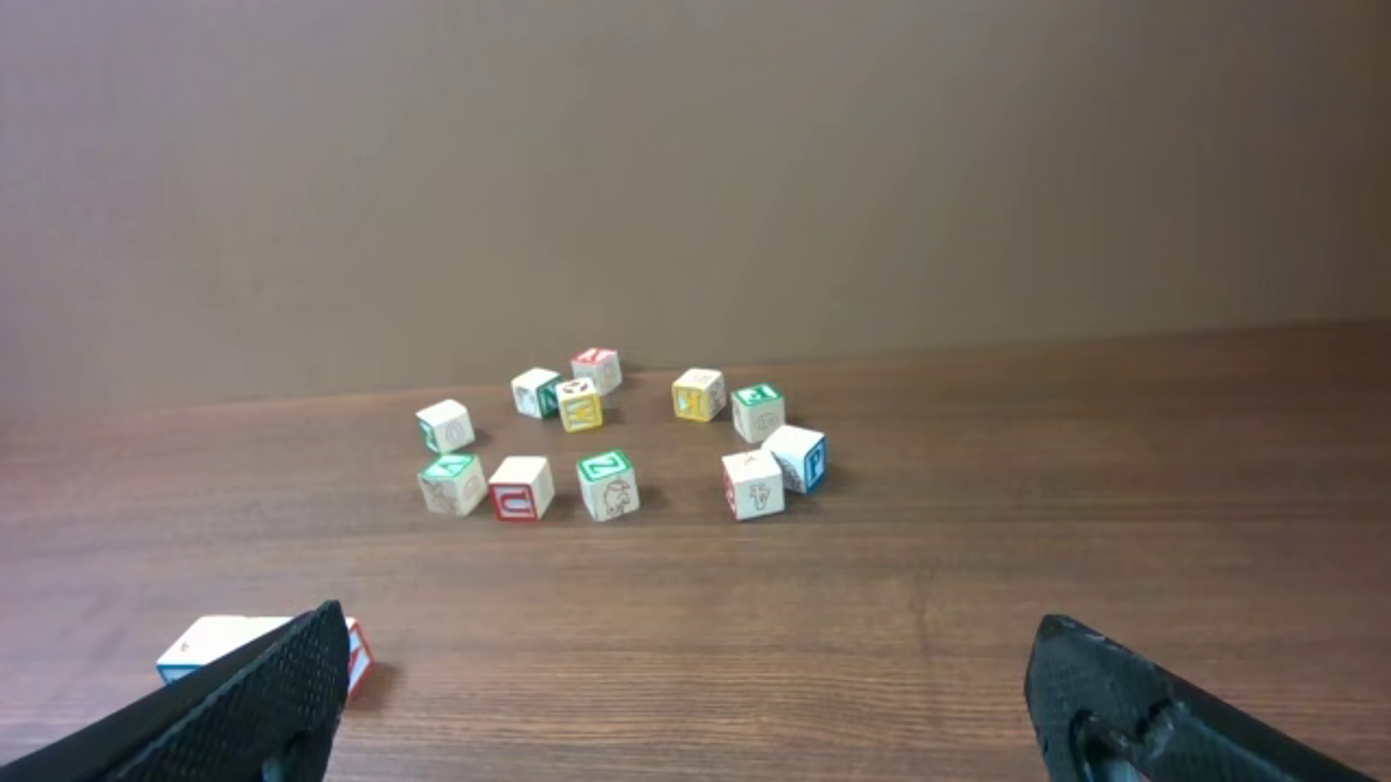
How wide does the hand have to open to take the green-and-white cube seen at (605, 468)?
About 3.3 centimeters.
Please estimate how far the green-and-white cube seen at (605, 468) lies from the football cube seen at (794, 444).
About 11.9 centimeters, straight-line.
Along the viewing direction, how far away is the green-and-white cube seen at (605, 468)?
Somewhere near 44.3 centimeters.
